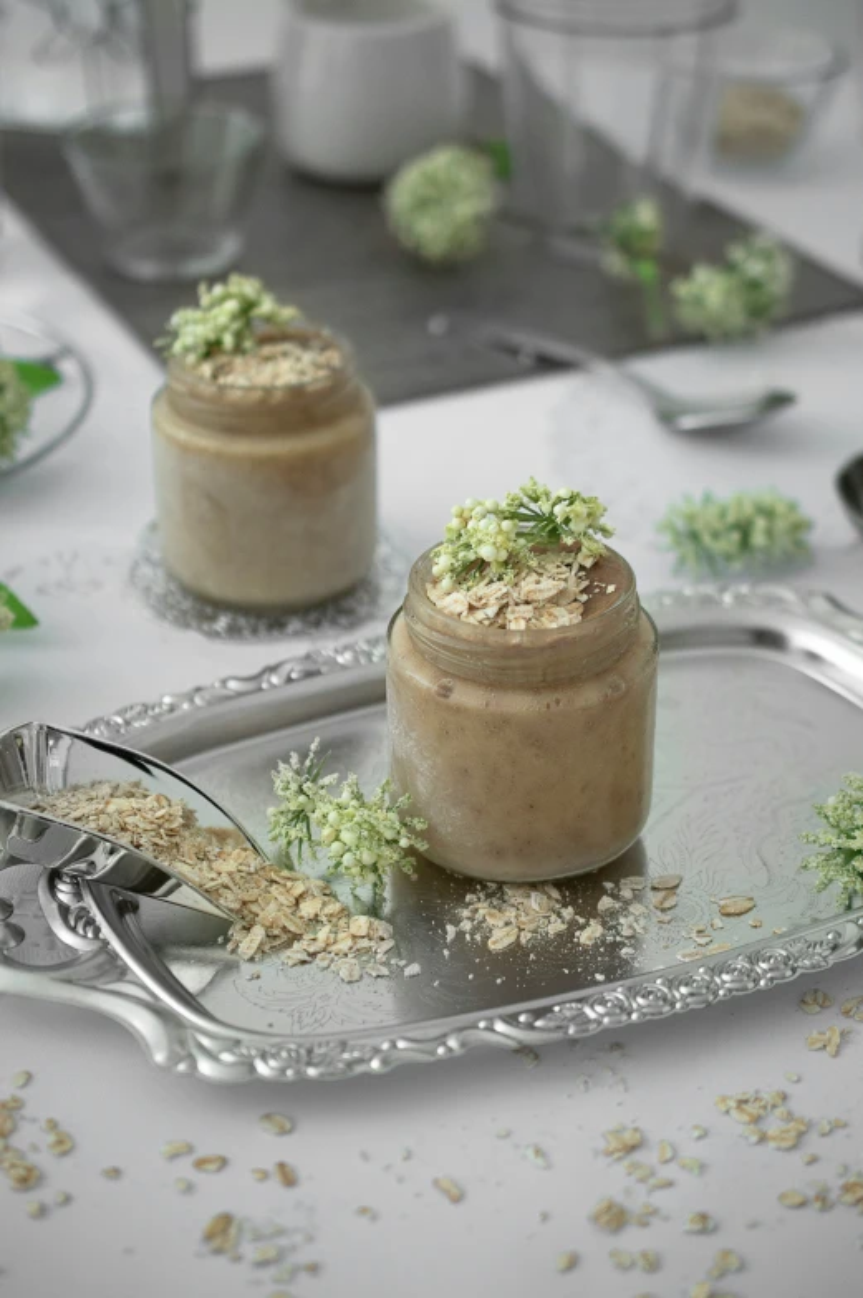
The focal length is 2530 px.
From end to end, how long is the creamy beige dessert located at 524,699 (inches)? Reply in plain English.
3.5 in, roughly.
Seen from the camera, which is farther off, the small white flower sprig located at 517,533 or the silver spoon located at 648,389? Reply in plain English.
Probably the silver spoon.
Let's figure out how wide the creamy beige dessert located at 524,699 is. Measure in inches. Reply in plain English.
2.4 in wide.
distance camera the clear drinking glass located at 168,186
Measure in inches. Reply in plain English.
The clear drinking glass located at 168,186 sits about 35.8 in away.
